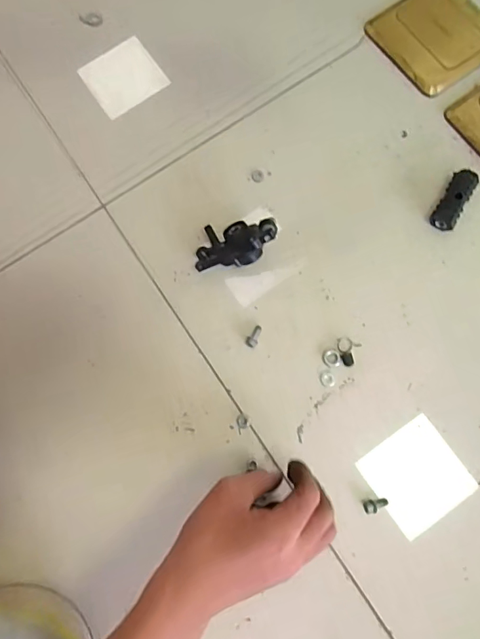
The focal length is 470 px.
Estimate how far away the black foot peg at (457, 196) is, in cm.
47.3
